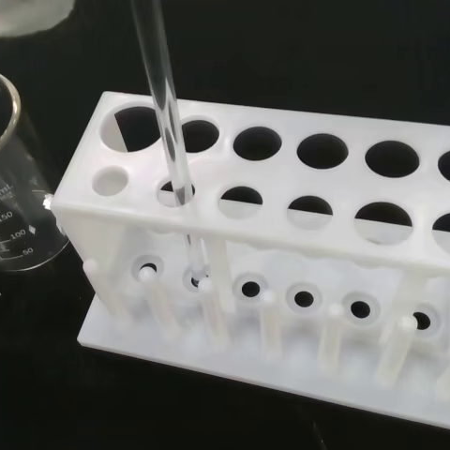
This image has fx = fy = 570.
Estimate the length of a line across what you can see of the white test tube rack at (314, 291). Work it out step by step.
Physical size: about 13.1 cm
Opposite edges: (267, 386), (295, 111)
Apparent size = sqrt((295 - 267)^2 + (386 - 111)^2) = 276 px
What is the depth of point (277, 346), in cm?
27.0
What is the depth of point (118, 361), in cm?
29.8
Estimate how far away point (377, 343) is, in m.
0.28
